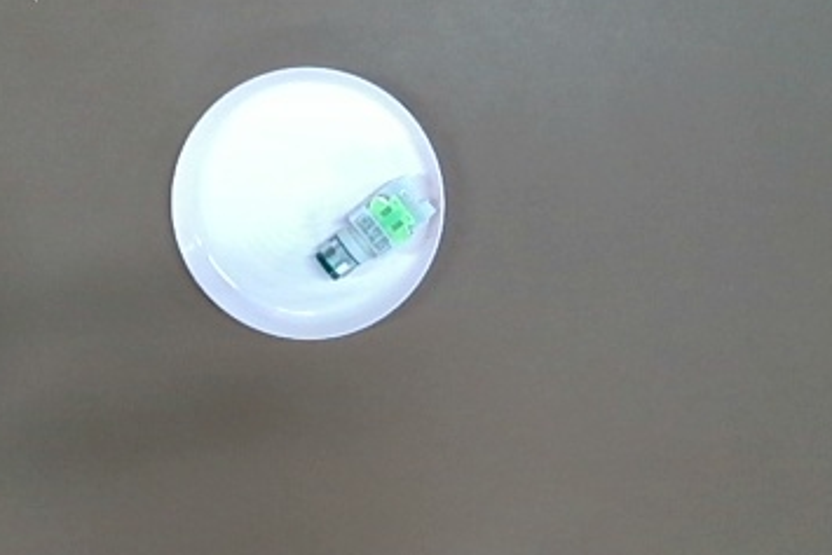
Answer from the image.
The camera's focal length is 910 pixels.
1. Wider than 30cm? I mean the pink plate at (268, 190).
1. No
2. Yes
1
